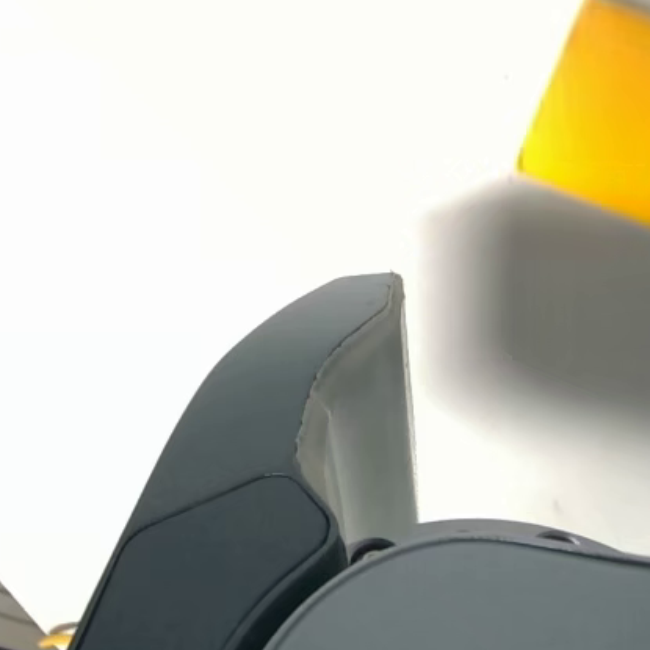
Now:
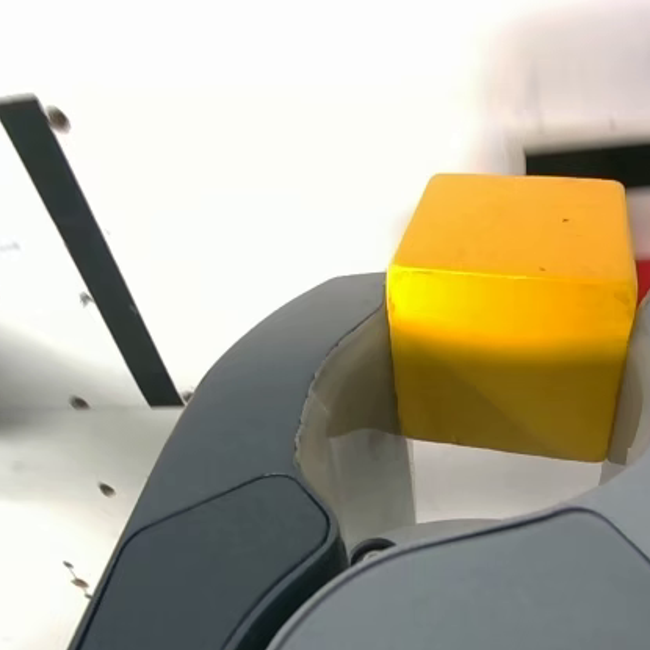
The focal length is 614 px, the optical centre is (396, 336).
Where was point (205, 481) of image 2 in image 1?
on the gripper
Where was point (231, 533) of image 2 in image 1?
on the gripper
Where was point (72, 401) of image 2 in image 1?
out of view
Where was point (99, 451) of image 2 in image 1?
out of view
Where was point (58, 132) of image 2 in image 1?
hidden
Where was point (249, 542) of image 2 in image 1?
on the gripper
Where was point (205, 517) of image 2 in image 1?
on the gripper
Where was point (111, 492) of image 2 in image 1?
out of view
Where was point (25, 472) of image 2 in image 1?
out of view
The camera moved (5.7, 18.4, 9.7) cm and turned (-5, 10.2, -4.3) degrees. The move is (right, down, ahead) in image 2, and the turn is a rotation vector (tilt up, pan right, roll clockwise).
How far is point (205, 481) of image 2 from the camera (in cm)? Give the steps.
Same point in image 1: it moves with the camera, so can't triangulate
Estimated depth ≈ 7.5 cm
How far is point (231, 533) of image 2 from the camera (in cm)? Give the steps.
Same point in image 1: it moves with the camera, so can't triangulate
Estimated depth ≈ 6.9 cm
